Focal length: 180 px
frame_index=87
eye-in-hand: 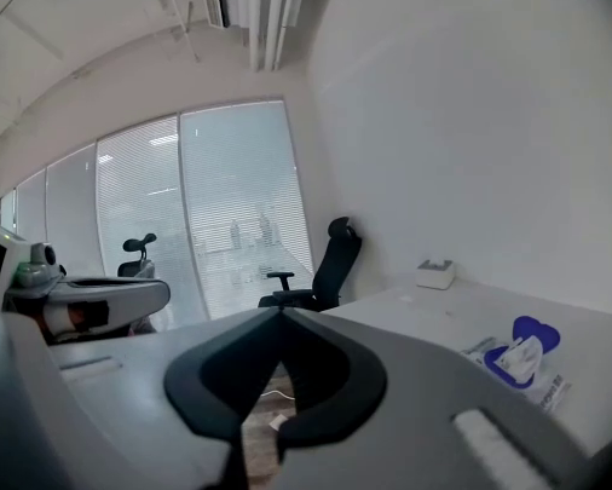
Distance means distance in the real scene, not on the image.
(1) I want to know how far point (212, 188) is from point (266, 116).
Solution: approx. 0.85 meters
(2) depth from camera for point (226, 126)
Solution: approx. 1.36 meters
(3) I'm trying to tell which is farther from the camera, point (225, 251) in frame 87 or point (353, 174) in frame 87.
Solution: point (225, 251) in frame 87
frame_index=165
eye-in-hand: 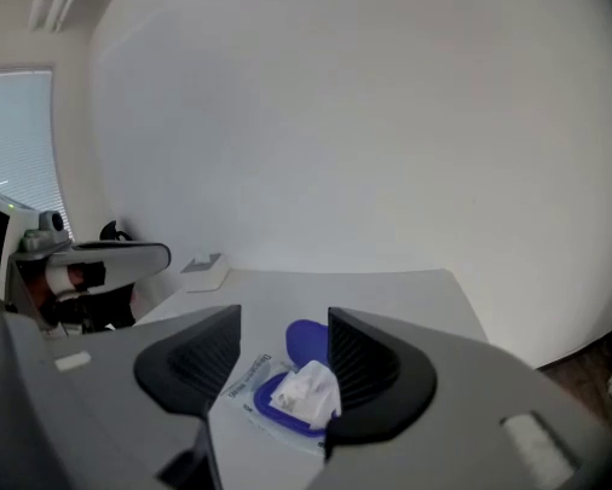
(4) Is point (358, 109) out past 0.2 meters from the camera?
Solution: yes
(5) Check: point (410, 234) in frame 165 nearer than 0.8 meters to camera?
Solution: yes
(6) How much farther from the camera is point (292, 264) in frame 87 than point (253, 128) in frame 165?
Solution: 1.27 meters
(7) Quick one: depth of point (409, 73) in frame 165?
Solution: approx. 0.25 meters
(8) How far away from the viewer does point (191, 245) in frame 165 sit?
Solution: approx. 0.63 meters
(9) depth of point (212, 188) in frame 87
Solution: approx. 1.41 meters
